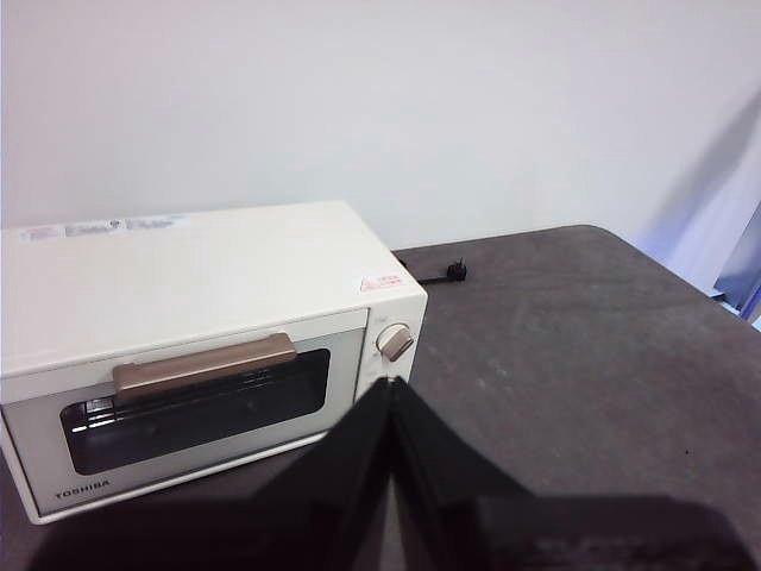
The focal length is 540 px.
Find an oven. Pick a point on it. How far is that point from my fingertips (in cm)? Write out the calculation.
Where the fingertips would meet: at (394, 416), depth ≈ 12.3 cm
Oven: at (189, 340), depth ≈ 42.0 cm
Forward = object depth - fingertip depth = 42.0 - 12.3 = 29.7 cm
Right of the fingertips ≈ -15.6 cm
Down from the fingertips ≈ 1.3 cm
Distance = √(forward² + right² + down²) = √(29.7² + (-15.6)² + 1.3²) = 33.6 cm
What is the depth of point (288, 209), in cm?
61.7
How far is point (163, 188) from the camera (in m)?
0.737
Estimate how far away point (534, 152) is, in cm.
100.9
